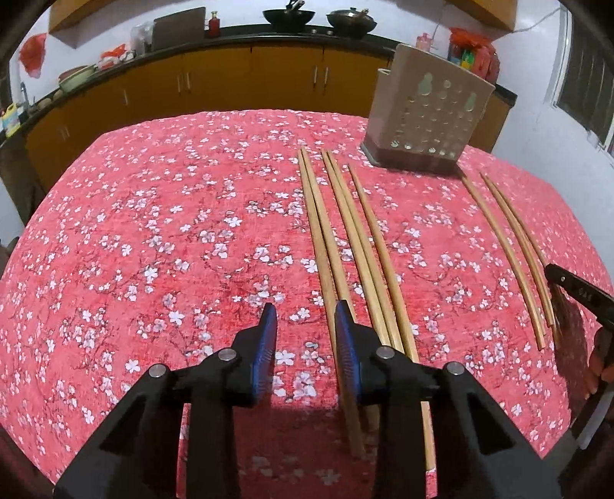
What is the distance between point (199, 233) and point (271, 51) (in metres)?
1.243

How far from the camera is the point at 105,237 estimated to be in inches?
5.94

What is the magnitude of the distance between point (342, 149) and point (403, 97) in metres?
0.101

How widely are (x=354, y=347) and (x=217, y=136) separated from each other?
0.948 ft

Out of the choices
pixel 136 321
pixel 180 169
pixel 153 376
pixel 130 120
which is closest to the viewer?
pixel 153 376

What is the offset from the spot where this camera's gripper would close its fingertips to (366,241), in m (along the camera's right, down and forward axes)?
(0.044, -0.040, 0.038)

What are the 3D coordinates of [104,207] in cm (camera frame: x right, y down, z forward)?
(-20.5, -4.3, 17.3)

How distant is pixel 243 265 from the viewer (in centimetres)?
15.1

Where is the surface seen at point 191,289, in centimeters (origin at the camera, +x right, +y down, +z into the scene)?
(-7.3, 2.5, 13.6)

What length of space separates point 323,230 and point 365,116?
4.556 ft

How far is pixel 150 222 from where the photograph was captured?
16.7cm

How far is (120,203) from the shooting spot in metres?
0.178

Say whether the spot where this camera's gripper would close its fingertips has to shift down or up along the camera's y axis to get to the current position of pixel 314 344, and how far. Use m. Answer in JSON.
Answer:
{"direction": "down", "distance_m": 0.018}

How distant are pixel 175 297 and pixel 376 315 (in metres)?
0.125

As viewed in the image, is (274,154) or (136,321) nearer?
(136,321)

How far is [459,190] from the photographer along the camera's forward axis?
0.808 ft

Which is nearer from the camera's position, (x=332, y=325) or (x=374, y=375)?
(x=374, y=375)

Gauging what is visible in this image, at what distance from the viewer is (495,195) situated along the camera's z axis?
0.847 feet

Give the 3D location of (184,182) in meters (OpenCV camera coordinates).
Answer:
(-0.118, -0.064, 0.201)

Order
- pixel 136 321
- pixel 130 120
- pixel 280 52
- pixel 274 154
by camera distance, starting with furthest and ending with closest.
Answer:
pixel 130 120, pixel 280 52, pixel 274 154, pixel 136 321

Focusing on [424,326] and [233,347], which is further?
[424,326]

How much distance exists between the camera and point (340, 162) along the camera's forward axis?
0.803ft

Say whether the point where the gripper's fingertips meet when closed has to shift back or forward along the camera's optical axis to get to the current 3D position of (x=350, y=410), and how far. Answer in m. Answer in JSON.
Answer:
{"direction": "back", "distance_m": 0.030}

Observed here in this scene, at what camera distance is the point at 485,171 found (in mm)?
307

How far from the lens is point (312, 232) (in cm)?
17.4

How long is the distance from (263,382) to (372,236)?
0.457 ft

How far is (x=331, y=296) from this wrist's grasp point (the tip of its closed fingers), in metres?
0.019
